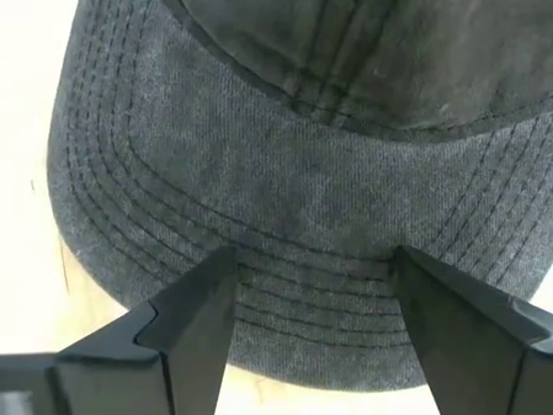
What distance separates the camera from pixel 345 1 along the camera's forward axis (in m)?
0.081

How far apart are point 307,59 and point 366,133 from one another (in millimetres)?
22

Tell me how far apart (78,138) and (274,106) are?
0.054 meters

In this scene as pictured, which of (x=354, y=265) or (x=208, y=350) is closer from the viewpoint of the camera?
(x=208, y=350)

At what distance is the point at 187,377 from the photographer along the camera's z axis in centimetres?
6.7

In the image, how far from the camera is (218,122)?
99mm

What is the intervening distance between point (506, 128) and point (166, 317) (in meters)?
0.090

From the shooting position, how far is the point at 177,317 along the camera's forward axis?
0.069 metres

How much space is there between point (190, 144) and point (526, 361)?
82mm

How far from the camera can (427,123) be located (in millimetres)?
95

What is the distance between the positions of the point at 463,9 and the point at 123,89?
0.082m

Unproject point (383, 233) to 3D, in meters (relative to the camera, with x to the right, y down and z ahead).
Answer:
(0.027, 0.006, 0.101)

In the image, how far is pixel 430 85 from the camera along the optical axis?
89mm

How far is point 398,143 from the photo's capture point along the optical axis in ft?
0.317

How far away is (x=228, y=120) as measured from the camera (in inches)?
3.88

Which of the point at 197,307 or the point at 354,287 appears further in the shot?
the point at 354,287

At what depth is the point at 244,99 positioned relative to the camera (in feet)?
0.318

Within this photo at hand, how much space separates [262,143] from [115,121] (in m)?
0.040

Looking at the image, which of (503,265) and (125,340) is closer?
(125,340)

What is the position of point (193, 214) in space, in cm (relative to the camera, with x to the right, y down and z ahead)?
(-2.1, 0.2, 10.3)

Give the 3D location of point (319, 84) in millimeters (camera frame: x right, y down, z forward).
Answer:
(10, -29, 92)
